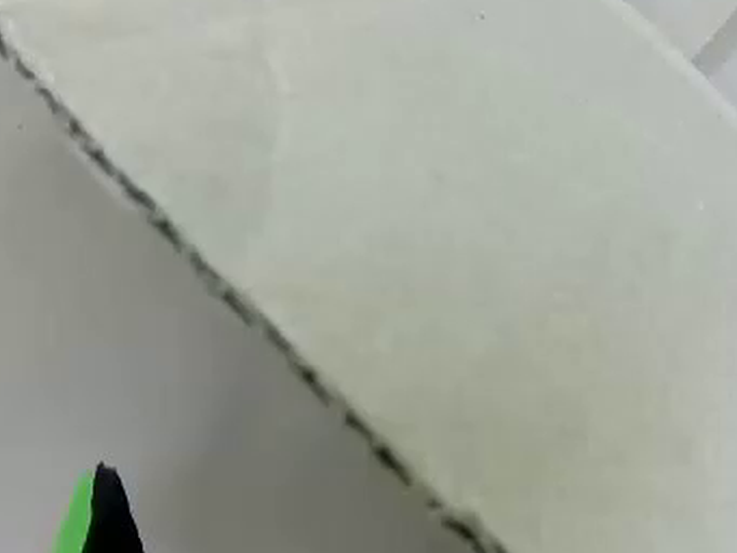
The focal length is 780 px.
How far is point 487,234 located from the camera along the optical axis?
0.279 feet

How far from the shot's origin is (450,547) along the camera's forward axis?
242 mm

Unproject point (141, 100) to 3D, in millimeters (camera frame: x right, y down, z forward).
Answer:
(-21, -16, 69)

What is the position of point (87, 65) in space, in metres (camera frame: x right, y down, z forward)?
(-0.026, -0.020, 0.068)

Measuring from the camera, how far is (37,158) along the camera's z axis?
0.853 ft

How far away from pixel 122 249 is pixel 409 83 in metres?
0.185

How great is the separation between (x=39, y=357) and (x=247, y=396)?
7.6 centimetres

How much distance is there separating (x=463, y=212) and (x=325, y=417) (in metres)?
0.173

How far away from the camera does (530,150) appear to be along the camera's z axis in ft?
0.327

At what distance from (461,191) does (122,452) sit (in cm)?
20.2

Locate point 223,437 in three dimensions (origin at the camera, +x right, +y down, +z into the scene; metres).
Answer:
(-0.046, 0.053, 0.249)

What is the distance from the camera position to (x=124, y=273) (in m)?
0.255

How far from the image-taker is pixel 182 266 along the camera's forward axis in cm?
25.4

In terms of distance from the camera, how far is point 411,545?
0.243m

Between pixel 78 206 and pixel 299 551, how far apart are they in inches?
5.50

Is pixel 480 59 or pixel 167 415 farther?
pixel 167 415

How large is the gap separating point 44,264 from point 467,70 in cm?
20.2

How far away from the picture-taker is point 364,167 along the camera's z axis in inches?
3.18

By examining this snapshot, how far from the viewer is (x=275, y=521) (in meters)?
0.246
